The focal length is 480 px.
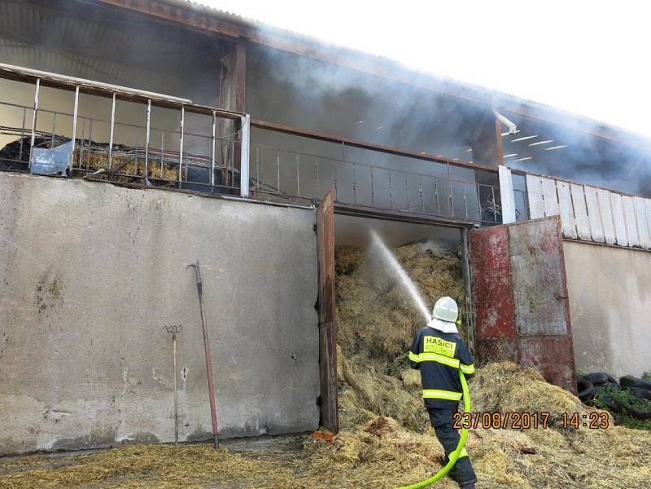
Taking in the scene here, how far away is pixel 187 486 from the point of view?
4.11m

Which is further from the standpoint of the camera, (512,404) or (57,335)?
(512,404)

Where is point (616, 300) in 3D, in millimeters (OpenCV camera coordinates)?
(5857, 1122, 9734)

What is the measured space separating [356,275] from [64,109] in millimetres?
6554

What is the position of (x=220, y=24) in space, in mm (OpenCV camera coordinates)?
(-1653, -3467, 7645)

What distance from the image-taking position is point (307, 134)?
25.7 feet

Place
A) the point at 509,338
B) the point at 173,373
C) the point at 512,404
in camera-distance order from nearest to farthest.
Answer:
the point at 173,373
the point at 512,404
the point at 509,338

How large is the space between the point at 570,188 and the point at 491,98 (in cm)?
262

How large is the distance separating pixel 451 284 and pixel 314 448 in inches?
195

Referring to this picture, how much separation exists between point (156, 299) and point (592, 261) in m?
8.37

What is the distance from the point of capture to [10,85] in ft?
30.1

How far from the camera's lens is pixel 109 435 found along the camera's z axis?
17.1 ft

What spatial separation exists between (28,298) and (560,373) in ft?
23.8

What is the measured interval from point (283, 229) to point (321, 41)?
11.7ft

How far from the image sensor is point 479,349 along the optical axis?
8.59m

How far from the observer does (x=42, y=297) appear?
207 inches

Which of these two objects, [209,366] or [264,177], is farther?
[264,177]

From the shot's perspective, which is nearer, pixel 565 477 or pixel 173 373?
pixel 565 477

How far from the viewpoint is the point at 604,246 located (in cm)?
1007

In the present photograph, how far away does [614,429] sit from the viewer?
631 centimetres

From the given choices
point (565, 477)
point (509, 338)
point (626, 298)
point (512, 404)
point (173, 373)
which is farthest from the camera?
point (626, 298)

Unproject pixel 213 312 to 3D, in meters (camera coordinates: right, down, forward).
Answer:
(-1.39, 0.84, 5.99)

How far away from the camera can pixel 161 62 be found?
948 centimetres
